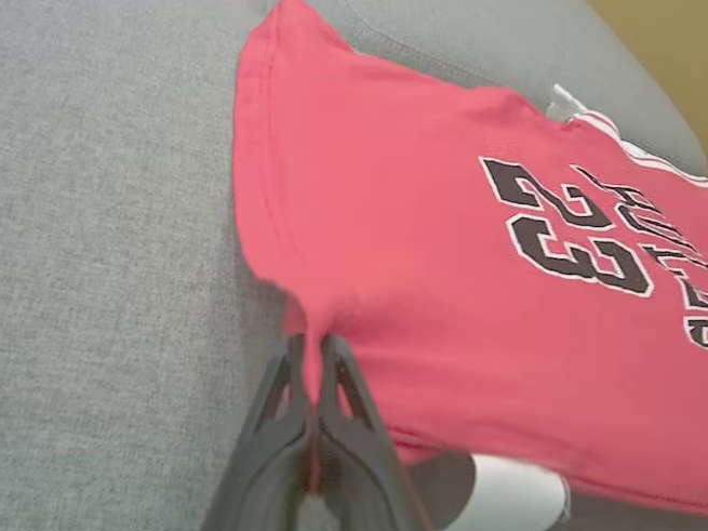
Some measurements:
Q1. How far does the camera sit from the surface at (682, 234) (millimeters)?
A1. approx. 359 mm

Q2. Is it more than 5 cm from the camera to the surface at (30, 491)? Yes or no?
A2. yes

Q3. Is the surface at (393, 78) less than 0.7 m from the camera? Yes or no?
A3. yes

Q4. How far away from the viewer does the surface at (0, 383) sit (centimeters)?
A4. approx. 12.9 cm

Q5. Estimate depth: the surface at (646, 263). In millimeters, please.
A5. approx. 305 mm

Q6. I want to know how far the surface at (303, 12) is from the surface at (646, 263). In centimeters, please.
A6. approx. 25.2 cm

